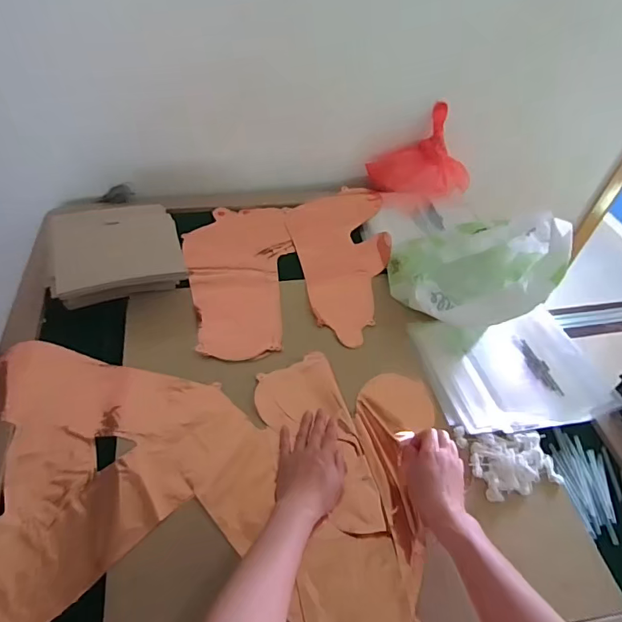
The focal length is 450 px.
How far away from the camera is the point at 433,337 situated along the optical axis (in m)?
0.77

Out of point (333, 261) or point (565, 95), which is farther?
point (565, 95)

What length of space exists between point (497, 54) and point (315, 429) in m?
0.91

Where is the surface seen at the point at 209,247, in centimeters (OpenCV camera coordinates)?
(-20.3, -12.3, 90.1)

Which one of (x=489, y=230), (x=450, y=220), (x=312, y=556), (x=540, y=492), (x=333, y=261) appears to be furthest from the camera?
(x=450, y=220)

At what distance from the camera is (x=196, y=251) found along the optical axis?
0.89 metres

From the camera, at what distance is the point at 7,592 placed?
0.46 m

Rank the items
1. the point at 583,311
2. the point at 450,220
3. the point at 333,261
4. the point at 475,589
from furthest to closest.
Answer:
1. the point at 583,311
2. the point at 450,220
3. the point at 333,261
4. the point at 475,589

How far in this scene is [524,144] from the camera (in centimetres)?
114.8

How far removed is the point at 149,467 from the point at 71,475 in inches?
3.89

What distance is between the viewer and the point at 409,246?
2.714 feet

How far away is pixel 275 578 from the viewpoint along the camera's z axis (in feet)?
1.38

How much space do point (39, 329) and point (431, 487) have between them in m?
0.64

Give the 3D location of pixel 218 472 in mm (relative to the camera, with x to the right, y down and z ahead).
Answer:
(-126, 218, 588)

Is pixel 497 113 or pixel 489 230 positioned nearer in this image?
pixel 489 230

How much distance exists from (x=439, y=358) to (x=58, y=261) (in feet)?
2.06

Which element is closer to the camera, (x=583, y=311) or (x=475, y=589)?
(x=475, y=589)

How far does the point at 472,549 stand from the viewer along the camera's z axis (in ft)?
1.54

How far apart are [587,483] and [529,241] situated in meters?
0.38

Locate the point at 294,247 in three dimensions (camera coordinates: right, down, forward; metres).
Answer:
(-0.035, -0.126, 0.923)

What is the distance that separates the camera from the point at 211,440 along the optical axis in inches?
24.23

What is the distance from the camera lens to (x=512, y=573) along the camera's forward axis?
1.480ft

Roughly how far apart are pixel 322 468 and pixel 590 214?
1.29 metres
